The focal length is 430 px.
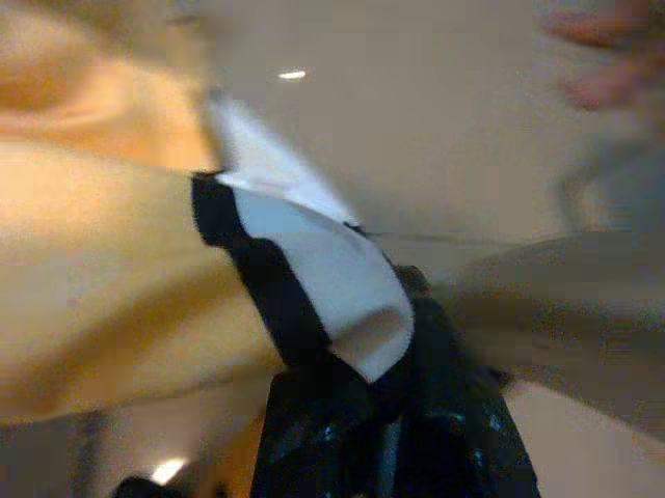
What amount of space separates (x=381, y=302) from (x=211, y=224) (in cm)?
2.9

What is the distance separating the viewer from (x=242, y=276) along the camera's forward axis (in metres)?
0.061

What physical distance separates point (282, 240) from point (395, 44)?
92.2cm

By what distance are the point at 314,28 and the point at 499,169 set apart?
461mm

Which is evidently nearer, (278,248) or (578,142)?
(278,248)

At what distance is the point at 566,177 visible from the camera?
877 mm

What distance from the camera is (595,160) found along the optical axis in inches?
36.19

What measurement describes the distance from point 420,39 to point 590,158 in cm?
44.8

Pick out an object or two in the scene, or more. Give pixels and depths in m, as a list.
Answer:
- black-edged white hem (312, 281): 0.060 m

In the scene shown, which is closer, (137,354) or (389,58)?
(137,354)

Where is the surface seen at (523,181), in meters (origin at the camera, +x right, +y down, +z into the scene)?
(0.371, -0.138, 0.843)

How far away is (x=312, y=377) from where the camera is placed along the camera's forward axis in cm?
5.7

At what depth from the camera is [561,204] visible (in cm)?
84.9

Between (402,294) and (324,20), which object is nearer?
(402,294)

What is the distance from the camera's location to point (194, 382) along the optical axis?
6.2 cm

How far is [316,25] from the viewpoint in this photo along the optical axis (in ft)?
2.757

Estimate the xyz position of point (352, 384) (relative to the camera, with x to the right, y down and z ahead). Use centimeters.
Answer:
(0.2, 1.8, 5.7)

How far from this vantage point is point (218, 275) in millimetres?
62
